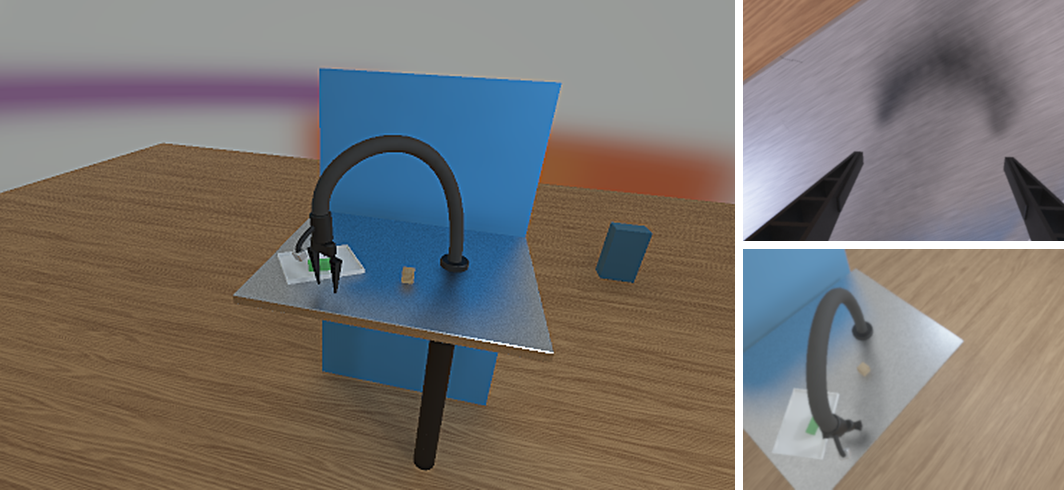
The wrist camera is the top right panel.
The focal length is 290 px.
Input: Quick one: the spot at pixel (989, 22) nearer the lens than the spot at pixel (932, 121)?
Output: yes
Input: Give the depth of the spot at pixel (1049, 1) relative to the camera.
Output: 11.6 centimetres
Input: Distance of the spot at pixel (968, 11) from the lens?
Output: 12.4 centimetres
Input: Measure the spot at pixel (986, 82) to the spot at pixel (968, 11), straight line.
Output: 3.4 centimetres
Input: When you look at this photo, can you tell me which of the two, the spot at pixel (878, 55) or the spot at pixel (772, 181), is positioned farther away from the camera that took it?
Output: the spot at pixel (772, 181)
Input: need distance the spot at pixel (989, 22) to the spot at pixel (1049, 1)
Output: 2.6 centimetres
